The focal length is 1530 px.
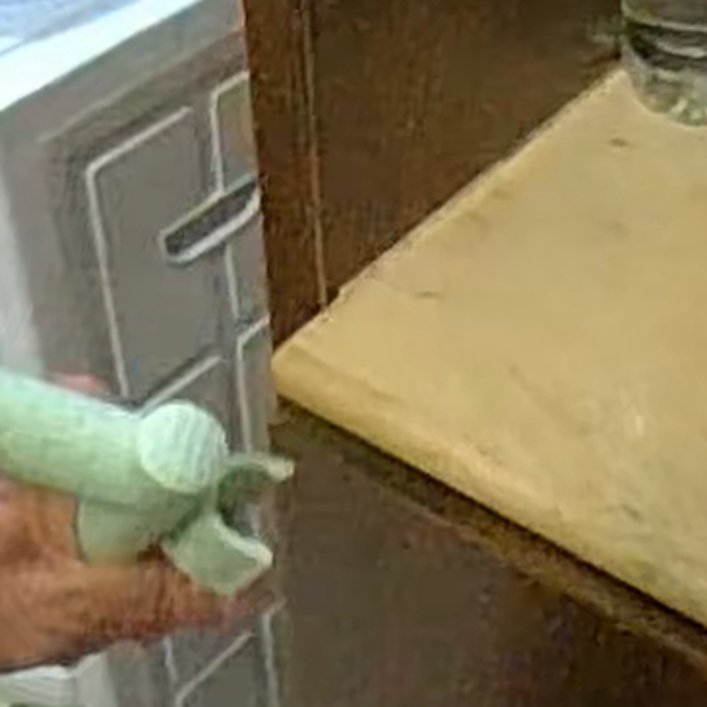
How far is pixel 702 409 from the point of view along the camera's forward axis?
1.448 ft

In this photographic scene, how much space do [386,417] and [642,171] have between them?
14.7cm

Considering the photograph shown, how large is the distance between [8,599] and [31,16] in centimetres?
47.2

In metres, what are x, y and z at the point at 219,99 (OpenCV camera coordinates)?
(-0.076, -0.145, 0.876)

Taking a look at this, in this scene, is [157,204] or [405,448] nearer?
[405,448]

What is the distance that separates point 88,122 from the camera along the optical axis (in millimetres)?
779

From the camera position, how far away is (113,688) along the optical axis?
42.58 inches

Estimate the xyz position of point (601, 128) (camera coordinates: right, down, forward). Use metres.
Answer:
(0.091, -0.083, 0.554)

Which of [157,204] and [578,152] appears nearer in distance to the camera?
[578,152]

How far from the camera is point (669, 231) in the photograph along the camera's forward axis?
0.50 m

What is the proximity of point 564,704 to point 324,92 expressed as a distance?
666 millimetres

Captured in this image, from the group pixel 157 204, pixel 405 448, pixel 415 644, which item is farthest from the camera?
pixel 415 644

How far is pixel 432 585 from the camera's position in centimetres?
111.3

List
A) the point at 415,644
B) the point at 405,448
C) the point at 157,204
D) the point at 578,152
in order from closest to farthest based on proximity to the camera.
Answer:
the point at 405,448 < the point at 578,152 < the point at 157,204 < the point at 415,644

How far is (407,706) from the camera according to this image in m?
1.14

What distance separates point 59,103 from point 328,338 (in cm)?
32.4

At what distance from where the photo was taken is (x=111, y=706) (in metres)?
1.08

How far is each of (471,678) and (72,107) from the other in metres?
0.56

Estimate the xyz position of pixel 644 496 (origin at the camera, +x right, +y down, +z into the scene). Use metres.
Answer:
(0.080, 0.039, 0.419)

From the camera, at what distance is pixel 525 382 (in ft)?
1.48

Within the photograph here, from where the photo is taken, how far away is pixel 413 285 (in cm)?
49.4

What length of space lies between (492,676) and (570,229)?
673mm
